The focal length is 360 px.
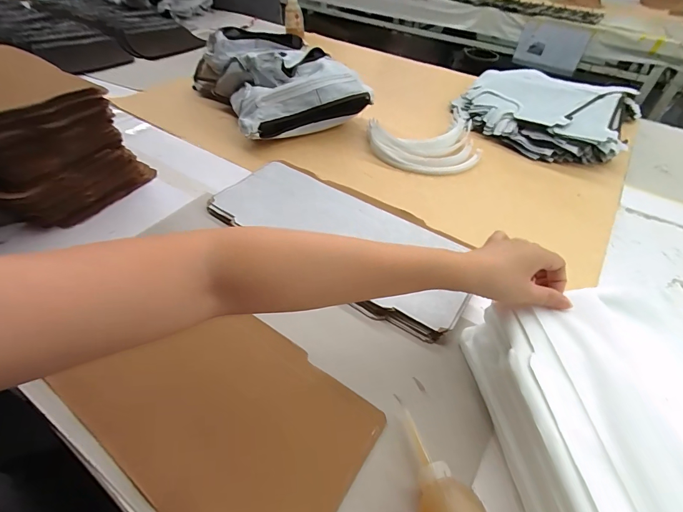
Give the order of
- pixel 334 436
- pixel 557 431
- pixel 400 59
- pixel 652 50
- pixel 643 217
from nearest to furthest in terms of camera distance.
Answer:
pixel 557 431 < pixel 334 436 < pixel 643 217 < pixel 400 59 < pixel 652 50

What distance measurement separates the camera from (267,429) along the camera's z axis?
379 mm

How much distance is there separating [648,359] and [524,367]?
0.127 metres

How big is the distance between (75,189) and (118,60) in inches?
26.03

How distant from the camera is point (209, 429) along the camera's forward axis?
14.77 inches

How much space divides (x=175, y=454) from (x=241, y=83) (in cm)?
73.2

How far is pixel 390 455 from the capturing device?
1.154ft

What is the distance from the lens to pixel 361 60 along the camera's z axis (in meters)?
1.232

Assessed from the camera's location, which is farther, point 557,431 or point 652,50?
point 652,50

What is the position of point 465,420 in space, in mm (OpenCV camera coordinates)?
(131, 174, 381)

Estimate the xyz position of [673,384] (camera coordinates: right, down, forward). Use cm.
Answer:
(30.7, 11.9, 33.3)

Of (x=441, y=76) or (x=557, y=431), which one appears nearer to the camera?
(x=557, y=431)

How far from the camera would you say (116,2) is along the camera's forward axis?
125.4cm

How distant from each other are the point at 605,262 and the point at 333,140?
548 millimetres

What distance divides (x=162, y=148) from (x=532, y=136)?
0.787m

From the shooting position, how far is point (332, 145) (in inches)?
30.10

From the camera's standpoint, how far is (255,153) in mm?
731

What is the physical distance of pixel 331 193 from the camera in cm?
63.1

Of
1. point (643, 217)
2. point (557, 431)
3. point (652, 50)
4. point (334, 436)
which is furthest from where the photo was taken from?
point (652, 50)

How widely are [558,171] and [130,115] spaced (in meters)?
0.933

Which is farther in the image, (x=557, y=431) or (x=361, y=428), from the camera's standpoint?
(x=361, y=428)

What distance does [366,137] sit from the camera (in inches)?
30.05

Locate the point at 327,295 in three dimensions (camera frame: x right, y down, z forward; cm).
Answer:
(-1.3, 3.6, 33.5)
